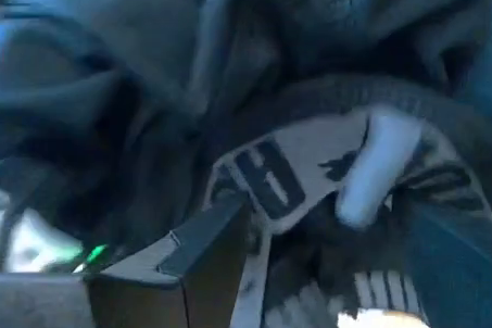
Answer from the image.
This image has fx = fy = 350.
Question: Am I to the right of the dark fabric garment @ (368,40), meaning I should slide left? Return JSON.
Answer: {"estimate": false}

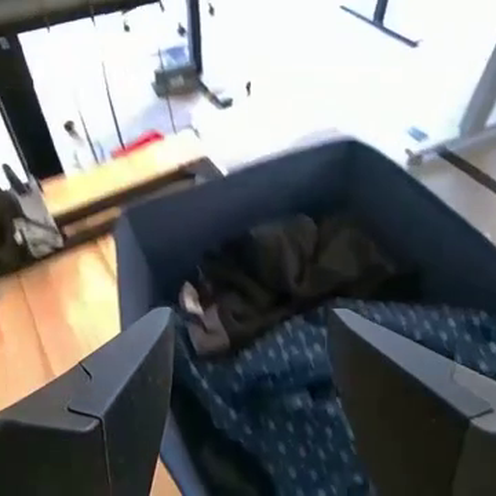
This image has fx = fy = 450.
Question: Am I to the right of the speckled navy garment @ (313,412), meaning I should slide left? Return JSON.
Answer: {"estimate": false}

